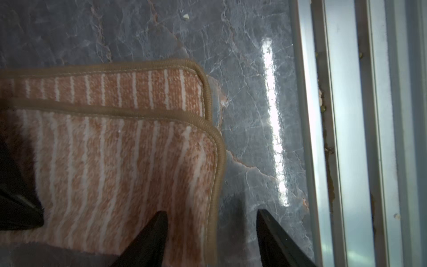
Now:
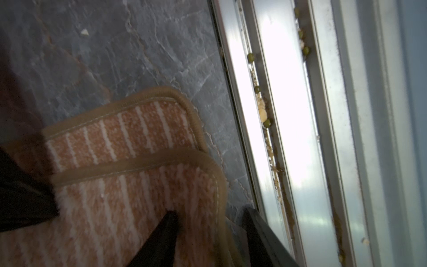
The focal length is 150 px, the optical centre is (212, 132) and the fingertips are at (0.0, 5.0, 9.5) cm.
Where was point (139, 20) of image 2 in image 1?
[233, 13]
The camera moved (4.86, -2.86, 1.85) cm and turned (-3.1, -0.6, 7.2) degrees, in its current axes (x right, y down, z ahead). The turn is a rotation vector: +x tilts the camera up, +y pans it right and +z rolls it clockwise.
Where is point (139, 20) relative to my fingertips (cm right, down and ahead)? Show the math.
Match in image 1: (233, 13)
Lens distortion: small
With the camera's turn undone = (233, 13) rotated by (3.1, 0.6, -7.2) degrees = (219, -3)
Disparity in x = 219 - 139 = 80 px
Pixels from centre = 219 - 212 = 7 px
Depth = (focal length × move right - pixels from centre × move ahead) / disparity = (150 × 4.86 - 7 × 1.85) / 80 = (729 - 12.95) / 80 = 716.05 / 80 = 9.0 cm
Right of the camera ≈ -4.4 cm
Down from the camera ≈ -6.3 cm
From the fingertips = (right, down, depth) - fingertips = (-4.4, -6.3, 9.0) - (0.0, 5.0, 9.5) = (-4.4, -11.3, -0.5) cm
Would the fingertips close on that exact spot? no
